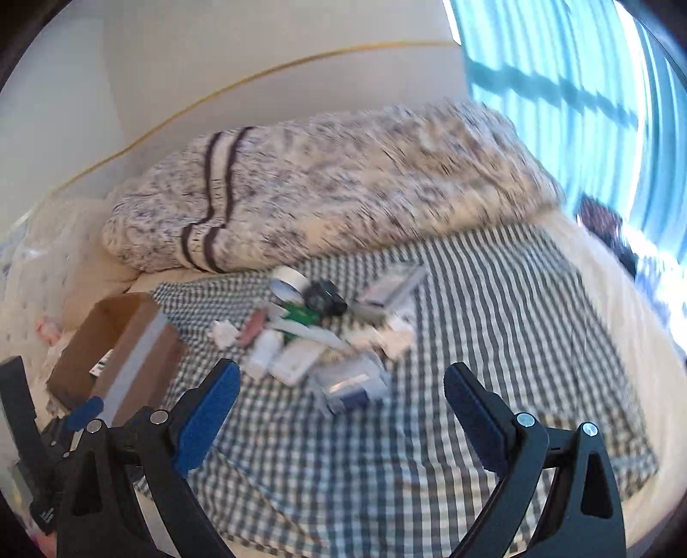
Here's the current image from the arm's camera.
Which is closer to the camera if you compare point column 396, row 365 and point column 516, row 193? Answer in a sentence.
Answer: It looks like point column 396, row 365 is nearer.
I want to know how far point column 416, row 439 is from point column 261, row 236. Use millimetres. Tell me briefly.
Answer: Best guess: 532mm.
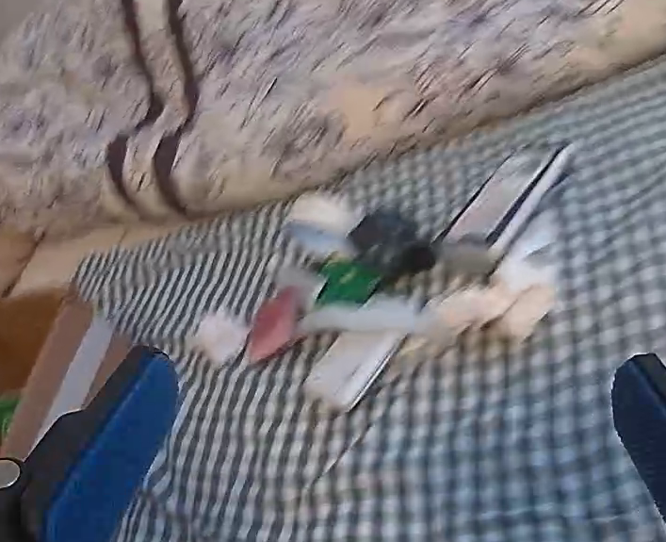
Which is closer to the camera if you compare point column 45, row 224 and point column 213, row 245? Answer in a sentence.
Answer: It looks like point column 213, row 245 is nearer.
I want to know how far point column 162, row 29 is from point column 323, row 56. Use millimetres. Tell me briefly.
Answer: Best guess: 359mm.
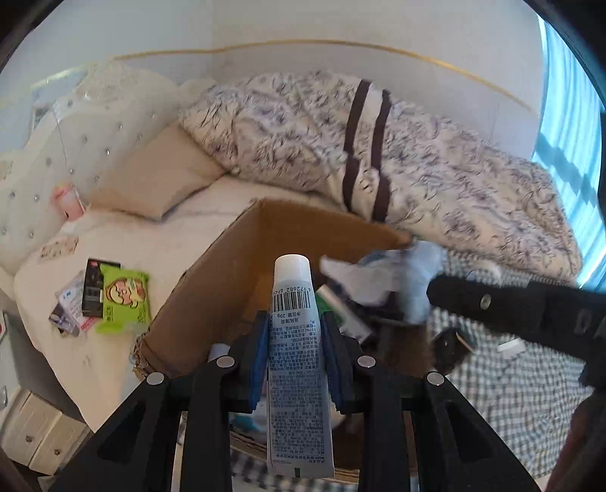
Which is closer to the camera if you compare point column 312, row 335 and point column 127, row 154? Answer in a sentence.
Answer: It looks like point column 312, row 335 is nearer.
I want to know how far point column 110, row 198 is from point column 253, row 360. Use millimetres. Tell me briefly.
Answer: Best guess: 731mm.
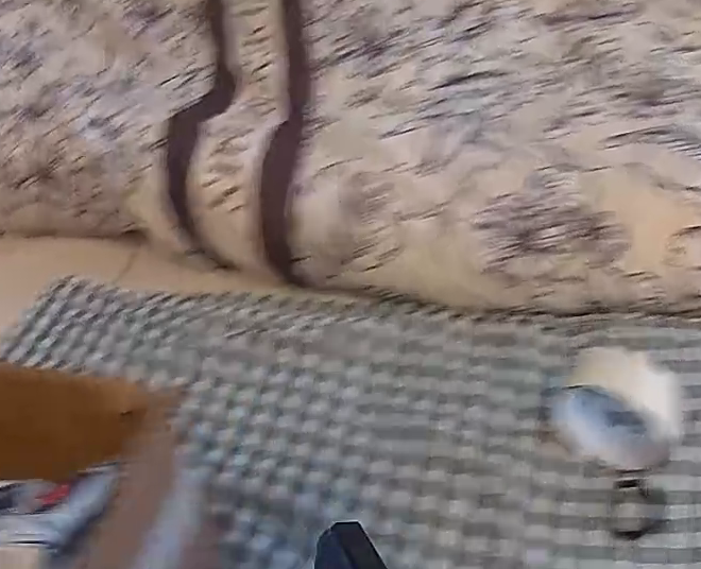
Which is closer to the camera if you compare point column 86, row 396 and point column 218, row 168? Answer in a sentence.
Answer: It looks like point column 86, row 396 is nearer.
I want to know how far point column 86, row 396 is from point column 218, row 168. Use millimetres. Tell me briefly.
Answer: Best guess: 285mm.
